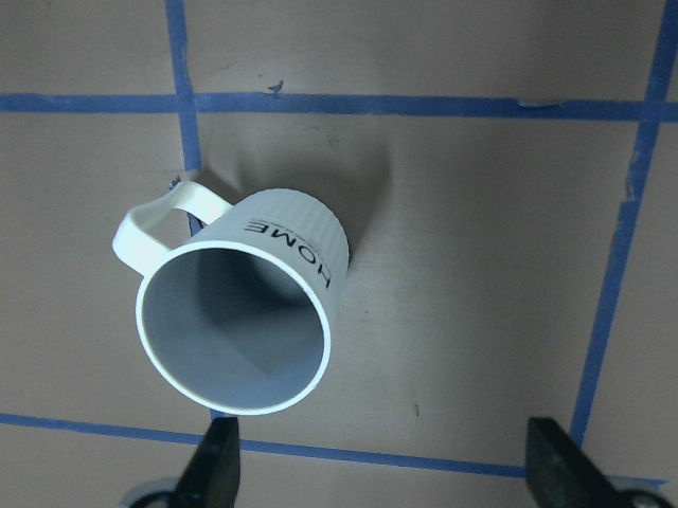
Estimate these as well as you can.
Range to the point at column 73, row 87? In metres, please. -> The camera is 0.270 m from the point at column 73, row 87.
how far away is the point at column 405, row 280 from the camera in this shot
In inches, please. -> It's roughly 11.4 in from the lens.
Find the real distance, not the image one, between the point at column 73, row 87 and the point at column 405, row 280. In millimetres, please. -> Roughly 215 mm.
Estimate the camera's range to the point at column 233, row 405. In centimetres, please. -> That's 22.1 cm.
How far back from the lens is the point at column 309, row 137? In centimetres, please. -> The depth is 26.5 cm.
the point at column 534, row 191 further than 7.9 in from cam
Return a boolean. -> True
